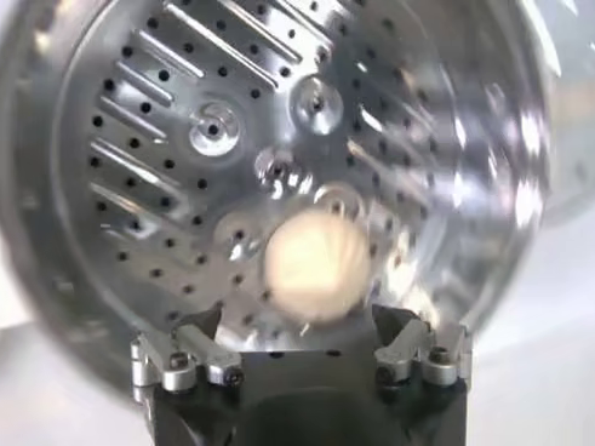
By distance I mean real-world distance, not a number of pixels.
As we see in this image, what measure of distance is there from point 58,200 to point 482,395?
577mm

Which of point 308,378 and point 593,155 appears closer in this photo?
point 308,378

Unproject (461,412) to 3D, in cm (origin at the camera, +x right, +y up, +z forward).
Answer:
(5.9, -6.8, 14.2)

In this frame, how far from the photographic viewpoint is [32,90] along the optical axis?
196 millimetres

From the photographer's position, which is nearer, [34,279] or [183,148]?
[34,279]

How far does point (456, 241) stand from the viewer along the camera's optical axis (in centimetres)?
28.2

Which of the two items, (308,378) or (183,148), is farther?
(183,148)

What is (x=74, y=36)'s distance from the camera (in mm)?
217

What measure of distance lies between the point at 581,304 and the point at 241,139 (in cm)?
56.4

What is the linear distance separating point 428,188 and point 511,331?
0.371m

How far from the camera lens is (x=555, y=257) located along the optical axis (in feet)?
1.794

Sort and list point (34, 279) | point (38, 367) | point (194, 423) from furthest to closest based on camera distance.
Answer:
point (38, 367) → point (34, 279) → point (194, 423)

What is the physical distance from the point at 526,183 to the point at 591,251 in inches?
16.67

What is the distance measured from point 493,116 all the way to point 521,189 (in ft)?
0.157

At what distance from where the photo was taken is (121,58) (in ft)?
0.795

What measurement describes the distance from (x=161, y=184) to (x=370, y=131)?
0.150 metres

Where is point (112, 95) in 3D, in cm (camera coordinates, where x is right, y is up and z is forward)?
(-11.5, 7.9, 24.5)

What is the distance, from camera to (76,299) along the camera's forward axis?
0.225 meters

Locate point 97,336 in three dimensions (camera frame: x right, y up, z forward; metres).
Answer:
(-0.113, -0.064, 0.221)

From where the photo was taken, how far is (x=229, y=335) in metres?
0.291

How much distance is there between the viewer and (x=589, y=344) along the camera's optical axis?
1.947 ft

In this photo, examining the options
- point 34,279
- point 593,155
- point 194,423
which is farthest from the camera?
point 593,155

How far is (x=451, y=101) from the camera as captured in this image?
268 millimetres
